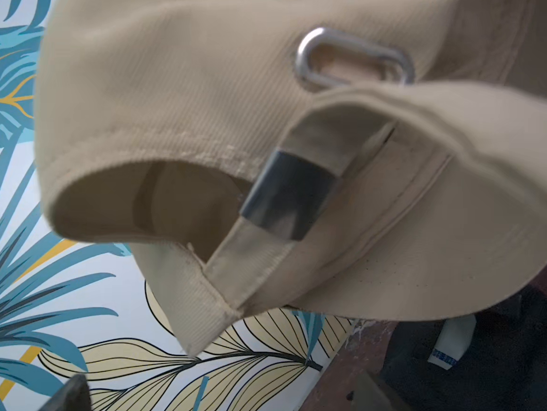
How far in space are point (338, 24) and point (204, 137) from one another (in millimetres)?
42

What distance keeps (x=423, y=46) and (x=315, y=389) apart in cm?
57.9

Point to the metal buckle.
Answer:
(289, 196)

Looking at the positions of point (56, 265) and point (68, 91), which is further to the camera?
point (56, 265)

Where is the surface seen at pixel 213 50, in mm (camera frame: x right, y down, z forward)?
(-16, -37, 80)

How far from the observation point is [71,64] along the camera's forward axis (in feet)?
0.263

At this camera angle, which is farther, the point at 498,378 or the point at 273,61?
the point at 498,378

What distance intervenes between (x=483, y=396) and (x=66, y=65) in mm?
430

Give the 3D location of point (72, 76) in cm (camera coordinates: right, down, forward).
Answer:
(-5.6, -3.4, 8.0)

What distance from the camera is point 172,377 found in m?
0.501

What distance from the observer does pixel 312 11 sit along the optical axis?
8.0 centimetres

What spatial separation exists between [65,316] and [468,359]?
1.773 ft

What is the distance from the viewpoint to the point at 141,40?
0.079 metres

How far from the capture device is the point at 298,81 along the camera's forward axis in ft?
0.260

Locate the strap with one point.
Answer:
[239,260]

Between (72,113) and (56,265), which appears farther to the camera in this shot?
(56,265)

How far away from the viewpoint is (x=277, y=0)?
0.273 feet

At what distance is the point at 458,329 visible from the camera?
0.442m

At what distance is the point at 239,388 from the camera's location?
1.794 feet
